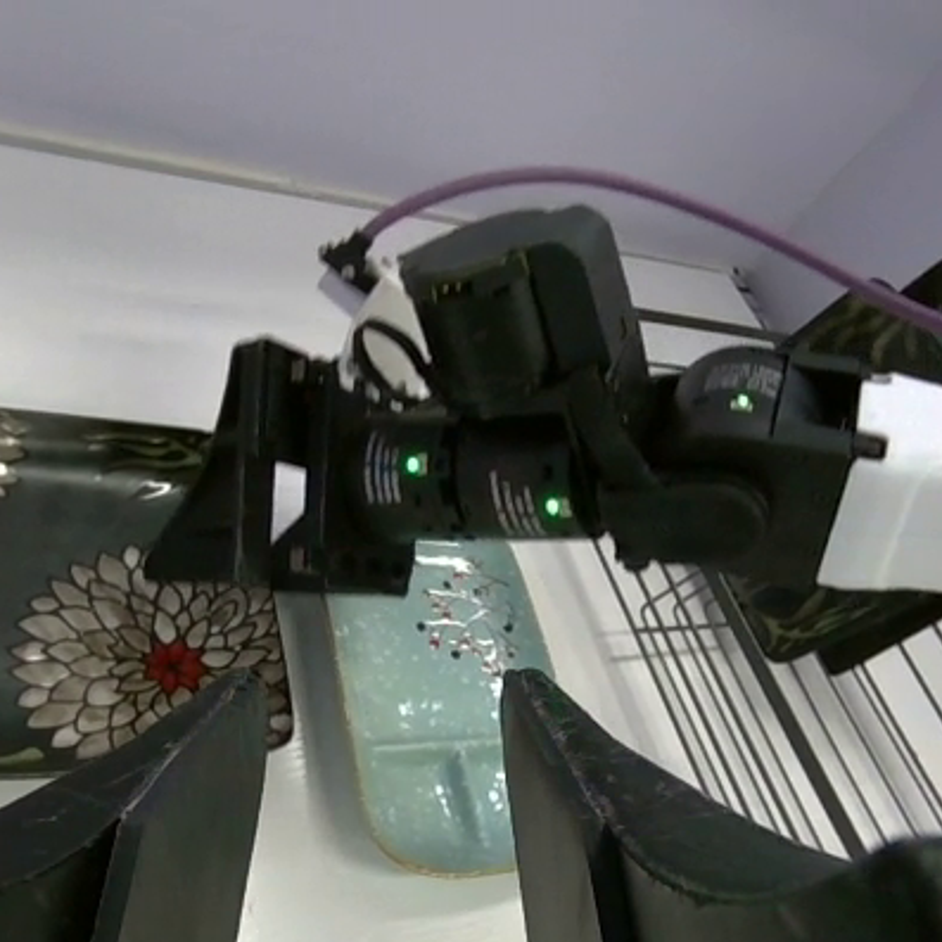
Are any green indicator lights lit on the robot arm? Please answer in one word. Yes
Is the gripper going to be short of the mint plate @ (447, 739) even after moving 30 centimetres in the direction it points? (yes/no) no
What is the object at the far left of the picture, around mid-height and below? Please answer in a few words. A dark dish with a flower design
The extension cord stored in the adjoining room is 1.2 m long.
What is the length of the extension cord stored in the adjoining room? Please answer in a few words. 1.2 m
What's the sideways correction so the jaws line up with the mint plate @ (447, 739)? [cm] right by 2.2 centimetres
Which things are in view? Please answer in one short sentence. A black robot arm with a purple cable, gripper fingers, a dark floral dish, a pale blue-green dish and a wire rack are in view.
